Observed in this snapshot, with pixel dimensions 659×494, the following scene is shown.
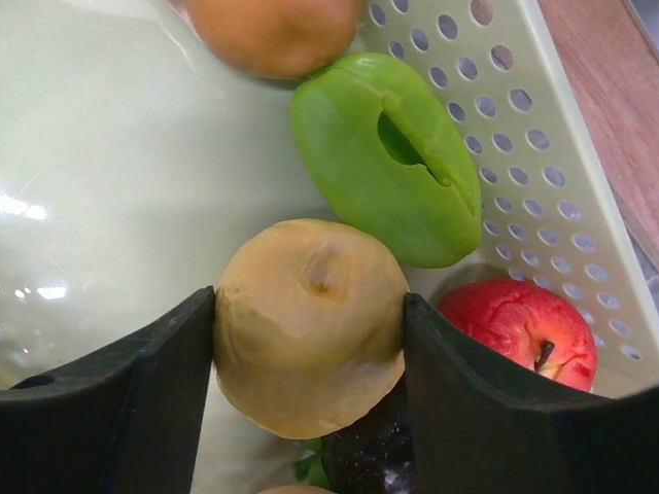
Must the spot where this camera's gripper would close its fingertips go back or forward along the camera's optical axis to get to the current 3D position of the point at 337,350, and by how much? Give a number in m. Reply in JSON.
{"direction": "back", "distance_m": 0.025}

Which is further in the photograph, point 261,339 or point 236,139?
point 236,139

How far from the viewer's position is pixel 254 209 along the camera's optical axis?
18.5cm

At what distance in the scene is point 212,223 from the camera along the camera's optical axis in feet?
0.591

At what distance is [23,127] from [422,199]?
141mm

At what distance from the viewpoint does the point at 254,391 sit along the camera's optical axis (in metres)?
0.128

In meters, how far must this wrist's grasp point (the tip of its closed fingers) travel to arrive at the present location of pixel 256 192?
0.058

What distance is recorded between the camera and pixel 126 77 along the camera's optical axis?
0.159 metres

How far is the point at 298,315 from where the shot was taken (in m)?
0.123

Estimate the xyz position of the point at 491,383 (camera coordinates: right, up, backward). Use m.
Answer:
(0.027, -0.023, -0.074)

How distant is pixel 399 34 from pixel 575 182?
80 millimetres

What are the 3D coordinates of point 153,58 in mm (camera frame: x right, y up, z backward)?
(-64, 69, -161)

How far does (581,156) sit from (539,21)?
0.141ft

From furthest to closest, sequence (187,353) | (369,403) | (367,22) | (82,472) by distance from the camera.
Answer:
1. (367,22)
2. (369,403)
3. (187,353)
4. (82,472)

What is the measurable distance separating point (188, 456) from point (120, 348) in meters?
0.040

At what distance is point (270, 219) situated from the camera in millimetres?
188

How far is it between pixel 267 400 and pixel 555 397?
0.085 meters

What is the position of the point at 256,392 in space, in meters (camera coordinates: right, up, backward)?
(-0.021, -0.042, -0.128)

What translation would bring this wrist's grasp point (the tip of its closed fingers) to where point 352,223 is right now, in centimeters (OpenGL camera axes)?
(1.5, 2.7, -1.9)

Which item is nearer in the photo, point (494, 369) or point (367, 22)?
point (494, 369)

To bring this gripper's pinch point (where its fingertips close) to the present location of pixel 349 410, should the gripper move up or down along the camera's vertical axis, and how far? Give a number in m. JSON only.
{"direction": "down", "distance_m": 0.031}

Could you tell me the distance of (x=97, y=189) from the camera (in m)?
0.163

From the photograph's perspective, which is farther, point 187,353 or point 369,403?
point 369,403

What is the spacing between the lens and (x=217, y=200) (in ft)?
0.588

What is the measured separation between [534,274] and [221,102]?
150 millimetres

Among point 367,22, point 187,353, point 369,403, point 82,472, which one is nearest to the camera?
point 82,472

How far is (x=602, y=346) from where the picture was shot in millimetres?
189
